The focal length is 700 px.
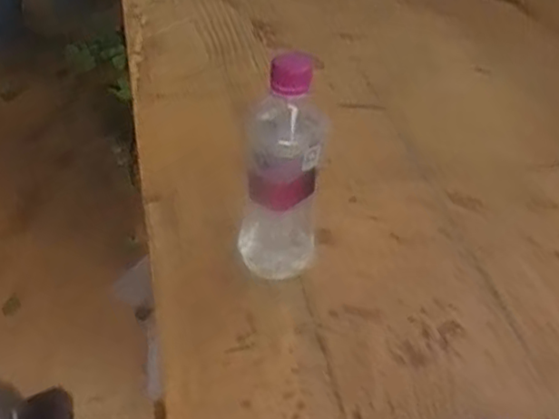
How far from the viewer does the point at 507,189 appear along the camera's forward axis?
72.7cm

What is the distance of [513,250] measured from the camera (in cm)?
65.7

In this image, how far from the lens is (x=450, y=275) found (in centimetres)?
63.0

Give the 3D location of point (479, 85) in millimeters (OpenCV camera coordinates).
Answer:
(245, -152, 866)

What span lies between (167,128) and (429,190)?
0.291 metres

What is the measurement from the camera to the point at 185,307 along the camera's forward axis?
0.606m

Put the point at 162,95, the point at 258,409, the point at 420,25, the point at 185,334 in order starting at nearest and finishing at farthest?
1. the point at 258,409
2. the point at 185,334
3. the point at 162,95
4. the point at 420,25

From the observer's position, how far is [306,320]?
587 millimetres

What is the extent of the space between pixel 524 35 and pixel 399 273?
1.645 ft

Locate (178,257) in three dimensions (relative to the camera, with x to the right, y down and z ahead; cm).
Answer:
(-9.4, 4.4, 65.3)

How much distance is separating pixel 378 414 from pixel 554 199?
0.324 m

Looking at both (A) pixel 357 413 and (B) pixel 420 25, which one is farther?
(B) pixel 420 25

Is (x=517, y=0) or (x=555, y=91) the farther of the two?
(x=517, y=0)

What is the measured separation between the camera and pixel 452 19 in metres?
0.991

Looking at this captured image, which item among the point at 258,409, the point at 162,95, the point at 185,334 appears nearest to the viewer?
the point at 258,409

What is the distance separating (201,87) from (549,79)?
1.411ft

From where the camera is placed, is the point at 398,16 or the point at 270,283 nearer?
the point at 270,283

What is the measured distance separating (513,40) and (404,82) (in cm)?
19.0

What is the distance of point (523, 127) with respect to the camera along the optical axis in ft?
2.622

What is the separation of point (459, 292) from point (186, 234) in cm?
25.6

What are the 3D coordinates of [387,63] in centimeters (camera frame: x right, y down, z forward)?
(14.0, -18.8, 91.1)

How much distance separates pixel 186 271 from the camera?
2.113ft

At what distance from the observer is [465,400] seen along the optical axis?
54.1 centimetres
